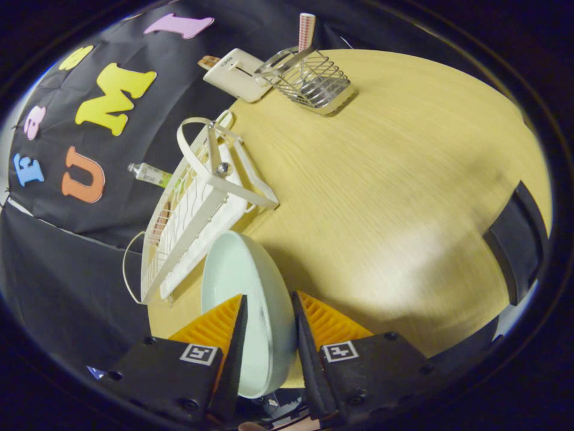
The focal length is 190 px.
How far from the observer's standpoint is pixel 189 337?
0.221ft

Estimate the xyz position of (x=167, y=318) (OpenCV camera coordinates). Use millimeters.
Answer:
(-306, 311, 358)

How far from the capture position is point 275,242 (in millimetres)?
187

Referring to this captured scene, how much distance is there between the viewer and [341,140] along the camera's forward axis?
0.181 metres

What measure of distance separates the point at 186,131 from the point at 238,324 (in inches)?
30.96

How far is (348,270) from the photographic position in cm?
12.8

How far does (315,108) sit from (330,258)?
0.196 metres

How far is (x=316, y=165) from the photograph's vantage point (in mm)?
190

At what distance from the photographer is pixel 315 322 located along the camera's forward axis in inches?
3.52

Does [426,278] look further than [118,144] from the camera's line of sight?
No

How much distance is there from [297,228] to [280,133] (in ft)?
0.598

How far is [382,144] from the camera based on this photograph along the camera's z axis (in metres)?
0.144

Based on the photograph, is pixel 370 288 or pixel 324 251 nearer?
pixel 370 288

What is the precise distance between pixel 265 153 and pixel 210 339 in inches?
10.39

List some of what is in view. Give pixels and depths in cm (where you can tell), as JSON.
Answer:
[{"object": "patterned spoon handle", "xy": [306, 31]}, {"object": "pale mint plate", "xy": [246, 287]}, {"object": "white dish rack", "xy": [192, 221]}, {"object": "flat white box", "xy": [237, 75]}, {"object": "small tube", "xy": [151, 174], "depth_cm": 47.0}, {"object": "light wooden desk", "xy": [389, 179], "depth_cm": 13.1}]

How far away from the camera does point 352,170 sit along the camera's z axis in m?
0.158

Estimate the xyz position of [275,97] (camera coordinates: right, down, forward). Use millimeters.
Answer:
(-18, -314, 365)

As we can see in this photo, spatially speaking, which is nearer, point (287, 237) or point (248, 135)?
point (287, 237)
